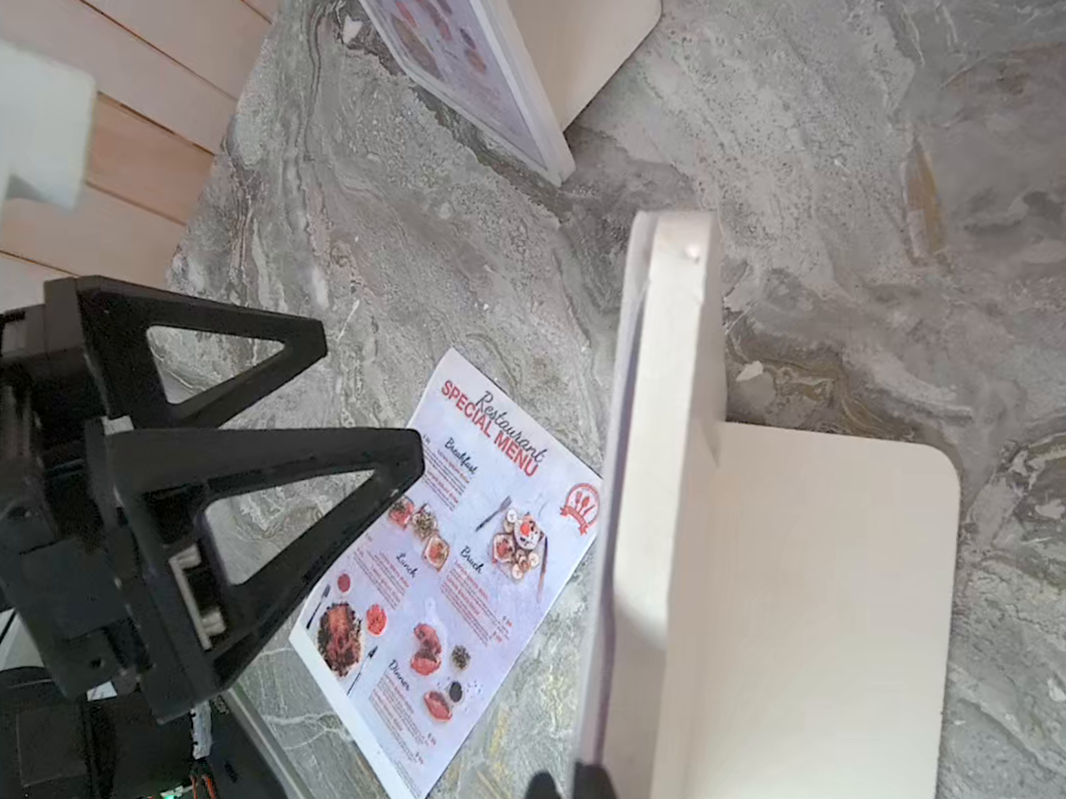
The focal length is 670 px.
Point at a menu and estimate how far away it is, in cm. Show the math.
Pixel: (422, 616)
Edge pixels: (344, 723), (536, 420)
Apparent size = sqrt((536 - 344)^2 + (723 - 420)^2) = 359 px
Actual size ≈ 20.6 cm
Depth = focal length * actual size / apparent size = 670 * 20.6 / 359 = 38.4 cm
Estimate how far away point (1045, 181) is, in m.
0.260
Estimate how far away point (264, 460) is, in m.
0.163
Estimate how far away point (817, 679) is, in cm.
27.4
